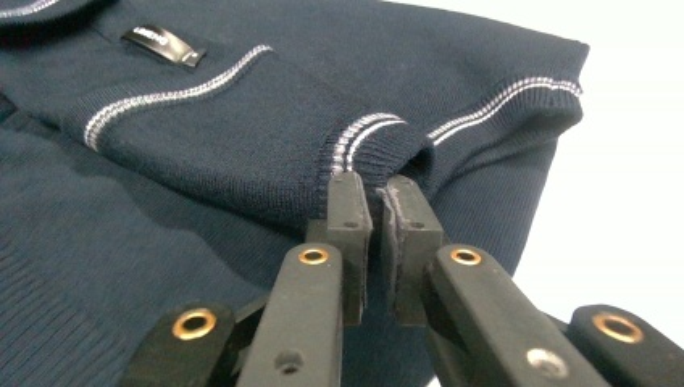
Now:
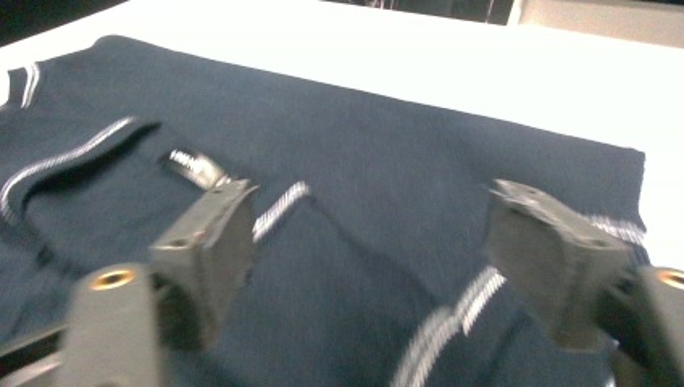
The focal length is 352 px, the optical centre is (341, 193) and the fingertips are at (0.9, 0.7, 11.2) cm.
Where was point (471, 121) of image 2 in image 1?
[434, 14]
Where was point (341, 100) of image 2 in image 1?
out of view
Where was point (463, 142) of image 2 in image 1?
[426, 29]
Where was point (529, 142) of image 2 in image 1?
[485, 30]
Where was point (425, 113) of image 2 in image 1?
[392, 7]
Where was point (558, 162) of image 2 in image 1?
[509, 44]
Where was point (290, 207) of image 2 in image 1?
[254, 59]
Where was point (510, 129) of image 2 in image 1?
[471, 19]
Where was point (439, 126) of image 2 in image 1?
[405, 17]
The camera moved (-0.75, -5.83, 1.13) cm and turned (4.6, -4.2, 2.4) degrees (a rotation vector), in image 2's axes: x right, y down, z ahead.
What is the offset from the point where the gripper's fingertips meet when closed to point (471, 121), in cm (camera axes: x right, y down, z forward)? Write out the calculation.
In image 1: (434, 14)
Lens distortion: small
Corrected for the turn = (434, 14) rotated by (-4.6, 4.2, -2.4) degrees = (451, 41)
Disparity in y = 41 − 121 = -80 px
Pixels from centre = 41 − 193 = -152 px
Depth = (focal length × move down − pixels from centre × move ahead) ÷ disparity = (352 × (-5.83) − (-152) × 1.13) ÷ (-80) = (-2052.16 − (-171.76)) ÷ (-80) = -1880.4 ÷ (-80) = 23.5 cm
Right of the camera = (x − centre x) × depth ÷ focal length = (471 − 341) × 23.5 ÷ 352 = 8.7 cm
Down from the camera = (y − centre y) × depth ÷ focal length = (121 − 193) × 23.5 ÷ 352 = -4.8 cm
From the fingertips = (right, down, depth) − fingertips = (8.7, -4.8, 23.5) − (0.9, 0.7, 11.2) = (7.8, -5.5, 12.3) cm
Between the fingers? no
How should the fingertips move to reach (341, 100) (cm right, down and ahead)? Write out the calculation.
In image 1: out of view, so can't triangulate
Depth by eye ≈ 27.7 cm
Right of the camera = (x − centre x) × depth ÷ focal length = (341 − 341) × 27.7 ÷ 352 = 0.0 cm
Down from the camera = (y − centre y) × depth ÷ focal length = (100 − 193) × 27.7 ÷ 352 = -7.3 cm
From the fingertips = (right, down, depth) − fingertips = (0.0, -7.3, 27.7) − (0.9, 0.7, 11.2) = (-0.9, -8.0, 16.5) cm
Between the fingers? no
